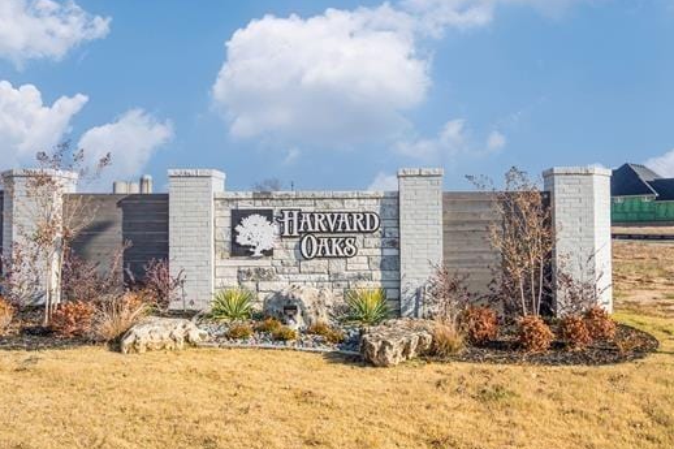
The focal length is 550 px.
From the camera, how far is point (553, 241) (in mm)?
10593

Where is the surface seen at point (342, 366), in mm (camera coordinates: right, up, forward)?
(80, -1973, 7608)

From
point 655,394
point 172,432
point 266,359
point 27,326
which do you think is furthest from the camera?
point 27,326

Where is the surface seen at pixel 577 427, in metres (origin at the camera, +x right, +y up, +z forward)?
(2.42, -2.05, 5.58)

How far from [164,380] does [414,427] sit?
10.6 feet

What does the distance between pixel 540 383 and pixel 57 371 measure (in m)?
6.21

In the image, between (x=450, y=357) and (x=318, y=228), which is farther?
(x=318, y=228)

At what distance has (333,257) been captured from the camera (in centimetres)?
1107

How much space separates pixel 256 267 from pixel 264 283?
1.17 feet

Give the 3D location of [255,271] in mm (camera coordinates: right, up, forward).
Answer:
(-1663, -959, 11157)

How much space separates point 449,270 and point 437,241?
2.01 feet

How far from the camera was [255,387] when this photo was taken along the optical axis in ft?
21.7

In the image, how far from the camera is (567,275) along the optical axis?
10480 mm

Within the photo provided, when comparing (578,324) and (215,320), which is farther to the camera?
(215,320)

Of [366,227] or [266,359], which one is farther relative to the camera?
[366,227]

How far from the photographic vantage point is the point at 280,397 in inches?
246

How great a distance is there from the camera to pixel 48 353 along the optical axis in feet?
26.6

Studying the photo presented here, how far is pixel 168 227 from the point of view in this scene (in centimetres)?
1124

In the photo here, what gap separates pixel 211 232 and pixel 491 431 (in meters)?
7.19

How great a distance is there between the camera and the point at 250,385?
666 cm

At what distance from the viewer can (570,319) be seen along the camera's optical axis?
343 inches

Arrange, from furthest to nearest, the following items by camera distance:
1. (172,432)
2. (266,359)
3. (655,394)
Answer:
(266,359) → (655,394) → (172,432)

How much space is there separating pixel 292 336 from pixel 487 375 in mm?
3228
